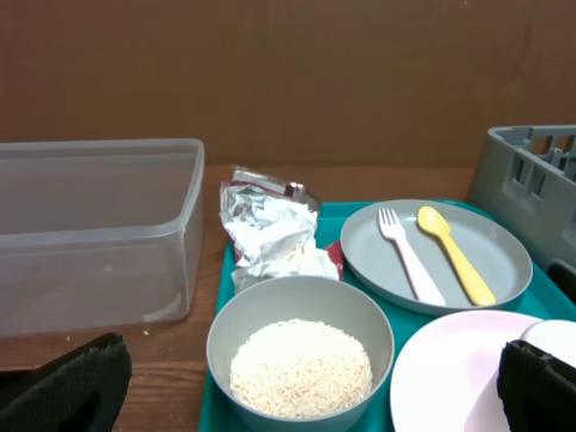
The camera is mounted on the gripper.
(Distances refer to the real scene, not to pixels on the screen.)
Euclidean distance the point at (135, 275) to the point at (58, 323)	0.082 meters
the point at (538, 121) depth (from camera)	0.583 meters
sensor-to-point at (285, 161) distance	0.626 meters
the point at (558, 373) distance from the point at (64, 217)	0.477 meters
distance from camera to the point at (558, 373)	0.071 meters
